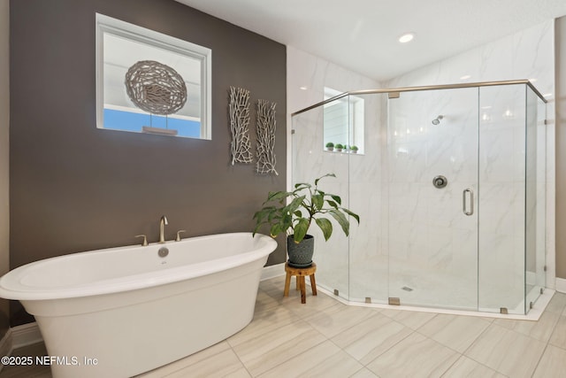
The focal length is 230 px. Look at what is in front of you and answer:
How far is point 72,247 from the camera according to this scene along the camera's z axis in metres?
1.69

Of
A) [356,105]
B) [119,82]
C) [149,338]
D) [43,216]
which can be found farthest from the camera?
[356,105]

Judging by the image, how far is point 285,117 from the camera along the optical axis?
2.75m

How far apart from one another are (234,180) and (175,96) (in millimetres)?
938

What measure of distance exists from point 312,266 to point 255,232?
0.62 m

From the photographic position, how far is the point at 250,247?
84.1 inches

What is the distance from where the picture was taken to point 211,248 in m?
2.10

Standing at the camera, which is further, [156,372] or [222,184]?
[222,184]

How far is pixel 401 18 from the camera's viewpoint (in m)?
2.27

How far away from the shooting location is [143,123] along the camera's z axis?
2.06 meters

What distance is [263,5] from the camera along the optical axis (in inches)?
83.4

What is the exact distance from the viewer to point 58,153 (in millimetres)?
1640

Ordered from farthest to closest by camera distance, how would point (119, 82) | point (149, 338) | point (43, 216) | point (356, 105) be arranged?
point (356, 105)
point (119, 82)
point (43, 216)
point (149, 338)

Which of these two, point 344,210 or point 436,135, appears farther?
point 436,135

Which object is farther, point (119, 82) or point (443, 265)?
point (443, 265)

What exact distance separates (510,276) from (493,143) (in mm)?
1299

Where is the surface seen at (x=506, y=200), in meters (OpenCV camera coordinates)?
(2.25, 0.12, 2.36)

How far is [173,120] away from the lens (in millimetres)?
2217

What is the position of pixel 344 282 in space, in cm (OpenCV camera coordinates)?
(60, 91, 227)

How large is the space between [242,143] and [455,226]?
2486 millimetres

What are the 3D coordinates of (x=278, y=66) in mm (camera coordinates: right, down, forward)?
(-56, -1400, 2684)

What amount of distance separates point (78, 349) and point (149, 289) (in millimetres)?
414

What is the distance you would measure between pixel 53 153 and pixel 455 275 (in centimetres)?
377
